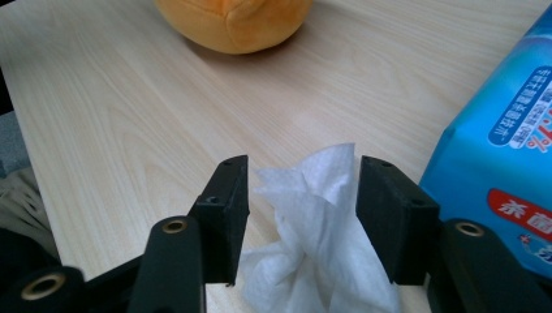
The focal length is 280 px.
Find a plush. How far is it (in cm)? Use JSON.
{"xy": [234, 26], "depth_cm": 19.7}
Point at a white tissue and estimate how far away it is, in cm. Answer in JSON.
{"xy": [313, 273], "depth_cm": 13.0}
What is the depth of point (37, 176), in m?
0.206
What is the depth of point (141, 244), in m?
0.162
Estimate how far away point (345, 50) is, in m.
0.234
